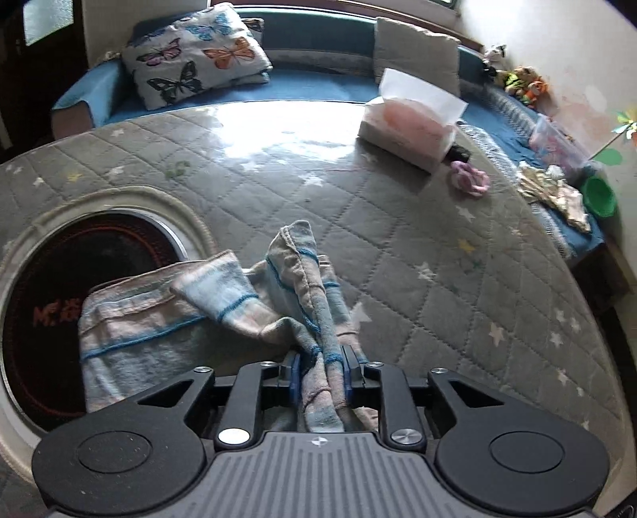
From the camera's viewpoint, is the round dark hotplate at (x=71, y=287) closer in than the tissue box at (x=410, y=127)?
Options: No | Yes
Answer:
Yes
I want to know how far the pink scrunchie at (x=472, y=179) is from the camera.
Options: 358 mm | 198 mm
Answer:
358 mm
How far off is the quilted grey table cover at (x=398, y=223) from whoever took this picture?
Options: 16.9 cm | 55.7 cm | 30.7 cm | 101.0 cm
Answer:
30.7 cm
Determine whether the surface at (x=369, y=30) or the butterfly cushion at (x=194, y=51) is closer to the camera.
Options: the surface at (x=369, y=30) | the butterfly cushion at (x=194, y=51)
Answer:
the butterfly cushion at (x=194, y=51)
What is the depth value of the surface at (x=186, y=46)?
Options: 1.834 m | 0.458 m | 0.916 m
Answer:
0.916 m
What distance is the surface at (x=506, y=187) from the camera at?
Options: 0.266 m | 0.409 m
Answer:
0.409 m
